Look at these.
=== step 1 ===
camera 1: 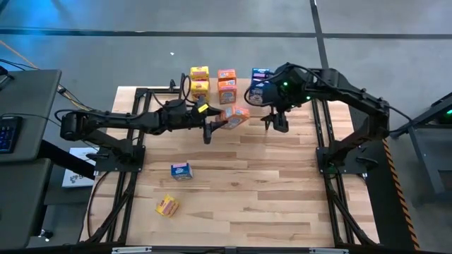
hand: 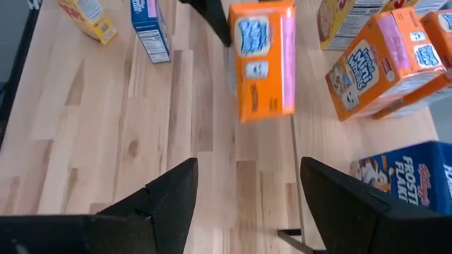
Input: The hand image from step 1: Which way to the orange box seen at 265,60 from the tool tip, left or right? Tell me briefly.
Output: I'd say right.
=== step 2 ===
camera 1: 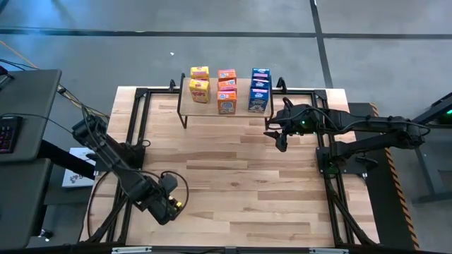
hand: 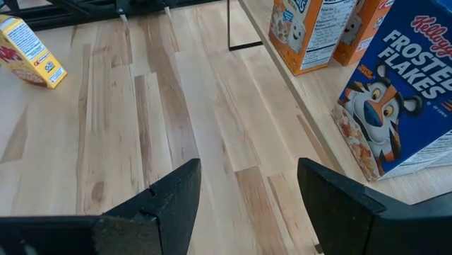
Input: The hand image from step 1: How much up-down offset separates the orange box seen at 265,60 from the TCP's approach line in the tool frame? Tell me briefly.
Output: Go 45 mm up.
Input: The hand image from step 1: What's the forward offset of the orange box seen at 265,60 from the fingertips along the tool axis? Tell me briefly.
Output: Roughly 50 mm ahead of the tips.
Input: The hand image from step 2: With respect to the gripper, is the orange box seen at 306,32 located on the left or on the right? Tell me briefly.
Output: Easy: right.
